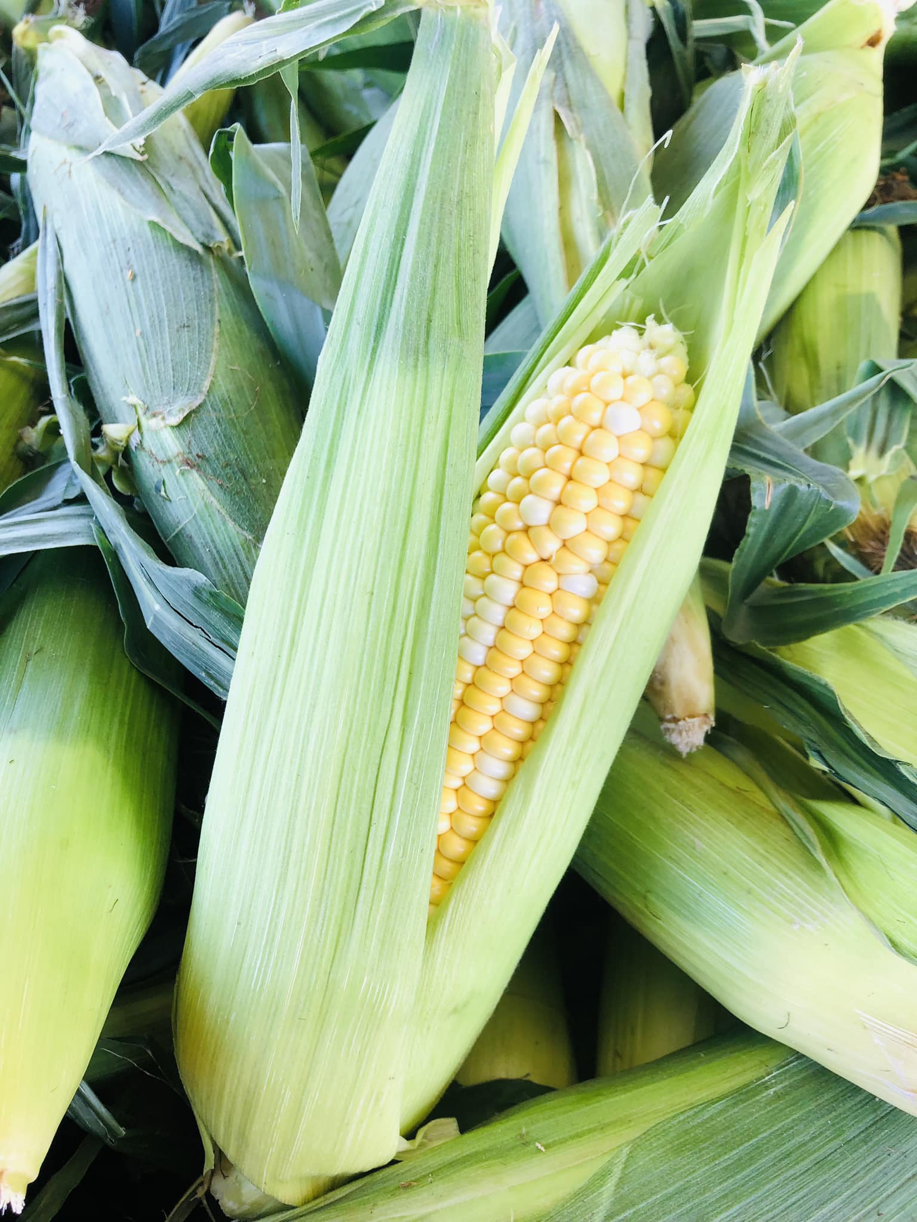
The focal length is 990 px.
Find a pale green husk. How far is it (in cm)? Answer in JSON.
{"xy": [643, 586], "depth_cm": 21.3}
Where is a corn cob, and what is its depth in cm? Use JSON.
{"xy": [391, 706], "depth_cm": 18.7}
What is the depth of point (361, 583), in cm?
18.8
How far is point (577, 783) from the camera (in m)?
0.21
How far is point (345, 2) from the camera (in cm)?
19.8
